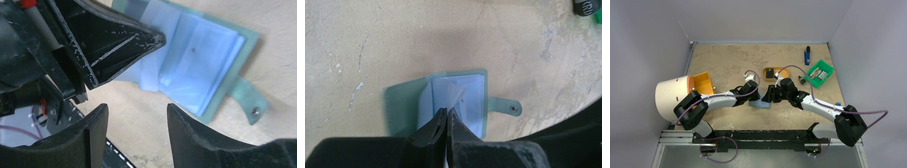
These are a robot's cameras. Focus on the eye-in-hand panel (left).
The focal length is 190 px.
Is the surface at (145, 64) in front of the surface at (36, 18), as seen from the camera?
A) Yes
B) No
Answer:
B
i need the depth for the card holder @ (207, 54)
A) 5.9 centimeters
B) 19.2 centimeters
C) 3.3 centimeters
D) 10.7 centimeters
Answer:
B
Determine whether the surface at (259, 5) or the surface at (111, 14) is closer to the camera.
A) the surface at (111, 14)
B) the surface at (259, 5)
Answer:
A
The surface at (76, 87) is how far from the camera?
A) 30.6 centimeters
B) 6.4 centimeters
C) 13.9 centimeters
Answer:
C
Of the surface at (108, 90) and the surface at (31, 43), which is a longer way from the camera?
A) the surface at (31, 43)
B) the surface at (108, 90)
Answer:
B
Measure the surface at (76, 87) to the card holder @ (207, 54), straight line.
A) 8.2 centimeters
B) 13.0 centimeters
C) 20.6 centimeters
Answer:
B
